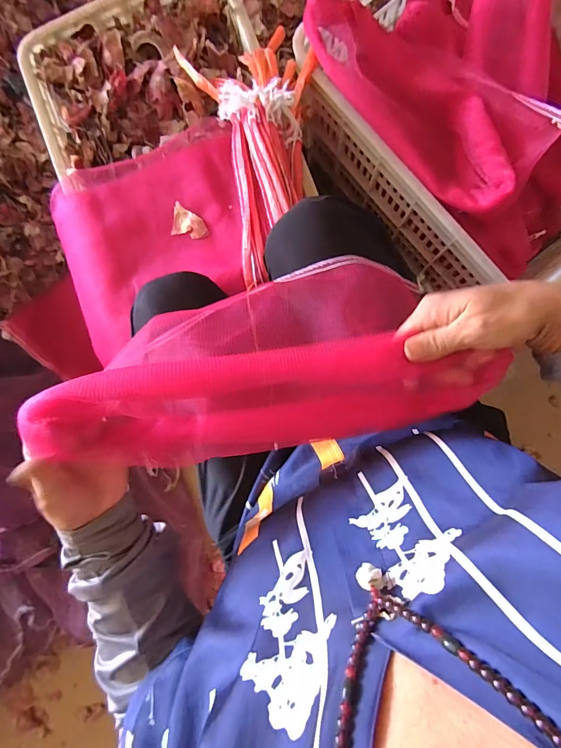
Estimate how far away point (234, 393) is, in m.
0.29
